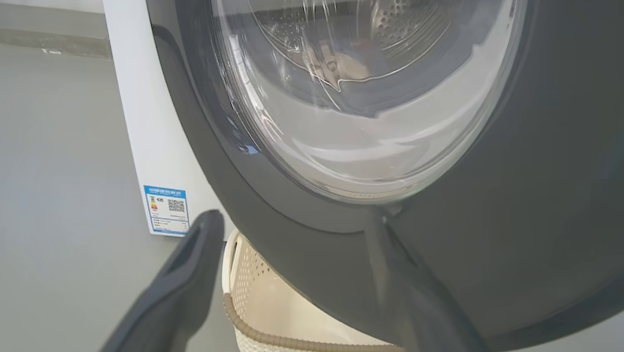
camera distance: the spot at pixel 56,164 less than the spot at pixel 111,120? yes
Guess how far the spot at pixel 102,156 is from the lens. around 0.774 metres
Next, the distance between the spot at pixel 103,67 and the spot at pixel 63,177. around 0.520 metres
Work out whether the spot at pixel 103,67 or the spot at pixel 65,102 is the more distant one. the spot at pixel 103,67
